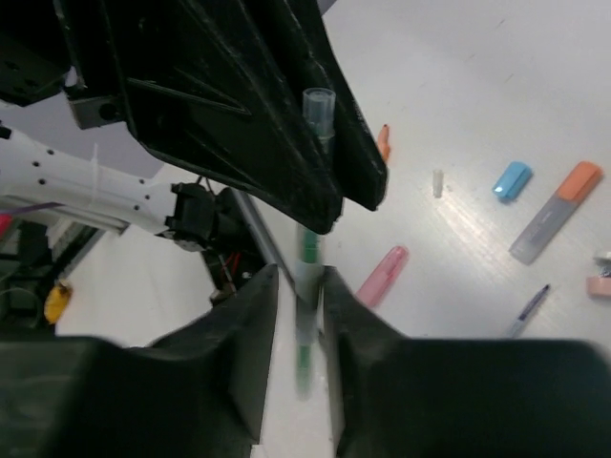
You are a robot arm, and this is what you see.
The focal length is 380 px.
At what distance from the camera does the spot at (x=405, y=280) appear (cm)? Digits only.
45.4
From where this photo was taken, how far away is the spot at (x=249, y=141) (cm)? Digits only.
10.4
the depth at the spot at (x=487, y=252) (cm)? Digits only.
41.1
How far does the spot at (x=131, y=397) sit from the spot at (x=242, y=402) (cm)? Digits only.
5.5
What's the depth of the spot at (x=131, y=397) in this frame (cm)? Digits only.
4.5
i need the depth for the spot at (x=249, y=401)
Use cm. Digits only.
10.2
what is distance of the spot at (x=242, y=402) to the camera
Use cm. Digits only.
9.5
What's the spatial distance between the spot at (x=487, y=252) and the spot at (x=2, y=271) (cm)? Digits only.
293.0
